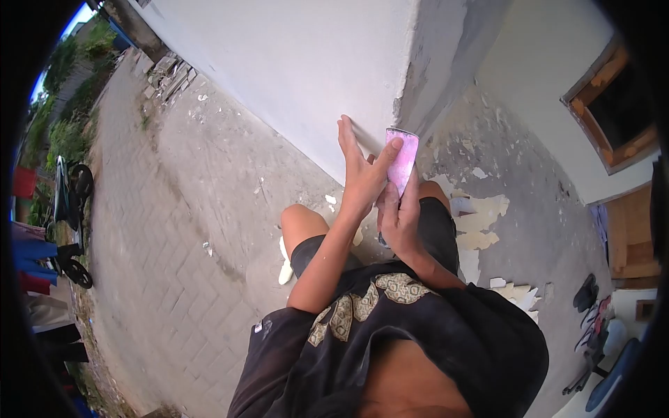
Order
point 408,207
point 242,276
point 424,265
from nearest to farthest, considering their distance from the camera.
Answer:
1. point 408,207
2. point 424,265
3. point 242,276

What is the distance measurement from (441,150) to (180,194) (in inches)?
55.82

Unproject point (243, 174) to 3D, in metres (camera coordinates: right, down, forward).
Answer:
(-0.471, -0.172, 0.955)

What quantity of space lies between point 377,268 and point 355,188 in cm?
27.0

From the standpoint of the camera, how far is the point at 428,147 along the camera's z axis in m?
0.780

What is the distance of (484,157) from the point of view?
0.749 meters

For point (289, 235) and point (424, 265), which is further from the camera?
point (289, 235)

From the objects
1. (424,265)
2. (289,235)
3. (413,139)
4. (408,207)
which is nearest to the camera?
(413,139)

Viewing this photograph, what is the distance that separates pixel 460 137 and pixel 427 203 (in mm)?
403

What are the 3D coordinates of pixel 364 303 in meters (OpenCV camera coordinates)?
(0.038, 0.153, 0.325)

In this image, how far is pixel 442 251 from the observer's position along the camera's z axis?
0.527 metres

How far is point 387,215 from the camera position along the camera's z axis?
29.8 centimetres

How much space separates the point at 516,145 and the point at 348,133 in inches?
36.77

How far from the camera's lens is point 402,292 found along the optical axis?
0.292m

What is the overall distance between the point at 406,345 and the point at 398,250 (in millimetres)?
149

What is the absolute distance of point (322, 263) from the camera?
31.4cm

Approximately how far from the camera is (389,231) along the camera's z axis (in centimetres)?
30.1

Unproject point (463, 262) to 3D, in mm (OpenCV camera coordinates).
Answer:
(482, 206, 725)

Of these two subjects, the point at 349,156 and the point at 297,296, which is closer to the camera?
the point at 349,156

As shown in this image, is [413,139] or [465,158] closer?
[413,139]

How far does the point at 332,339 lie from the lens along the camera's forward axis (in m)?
0.245

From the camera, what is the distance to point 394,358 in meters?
0.188

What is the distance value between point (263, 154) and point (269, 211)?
0.277 meters
